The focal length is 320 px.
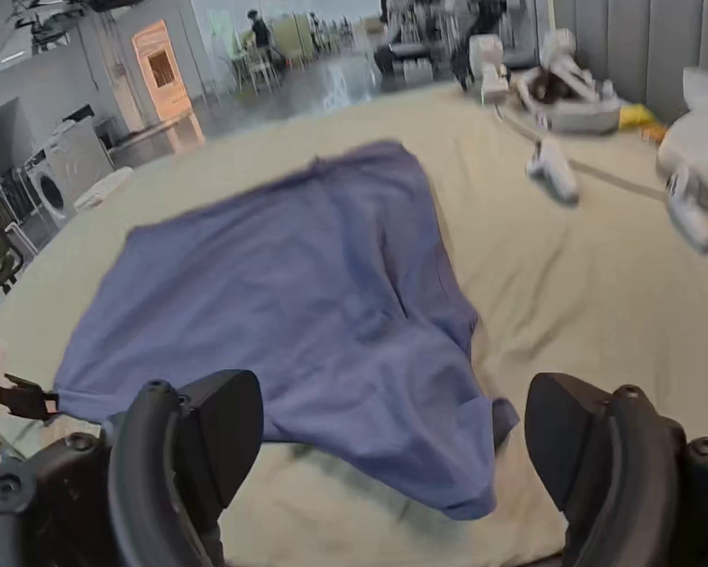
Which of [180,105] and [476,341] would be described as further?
[180,105]

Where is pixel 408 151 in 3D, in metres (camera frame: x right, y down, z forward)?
(0.095, -0.235, 0.541)

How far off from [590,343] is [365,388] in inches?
7.91

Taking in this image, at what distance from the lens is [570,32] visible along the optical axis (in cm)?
55.1

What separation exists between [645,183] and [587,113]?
19.5 cm

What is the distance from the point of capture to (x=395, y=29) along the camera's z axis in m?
3.00

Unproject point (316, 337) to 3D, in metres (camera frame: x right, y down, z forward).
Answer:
(-0.039, 0.055, 0.332)

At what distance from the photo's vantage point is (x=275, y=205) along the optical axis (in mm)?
545

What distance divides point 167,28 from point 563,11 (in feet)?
25.21

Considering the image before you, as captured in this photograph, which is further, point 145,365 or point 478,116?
point 478,116

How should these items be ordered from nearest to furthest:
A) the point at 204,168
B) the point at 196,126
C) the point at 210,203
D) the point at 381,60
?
the point at 210,203, the point at 204,168, the point at 381,60, the point at 196,126

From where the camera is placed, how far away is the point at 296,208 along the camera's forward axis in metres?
0.52

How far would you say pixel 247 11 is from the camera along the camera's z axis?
16.001ft

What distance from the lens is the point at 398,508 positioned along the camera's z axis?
0.669 ft

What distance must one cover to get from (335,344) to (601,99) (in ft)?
2.14

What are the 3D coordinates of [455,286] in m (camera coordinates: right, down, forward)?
(0.105, 0.005, 0.326)

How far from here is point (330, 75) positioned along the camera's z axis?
159.00 inches

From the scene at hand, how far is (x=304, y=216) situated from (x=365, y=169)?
0.14m

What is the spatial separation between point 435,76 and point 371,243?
3.24 m

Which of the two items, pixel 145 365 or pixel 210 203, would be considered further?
pixel 210 203

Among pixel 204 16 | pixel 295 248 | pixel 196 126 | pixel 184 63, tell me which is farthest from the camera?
pixel 184 63

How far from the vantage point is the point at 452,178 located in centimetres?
47.0

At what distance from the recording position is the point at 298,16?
5.03 metres
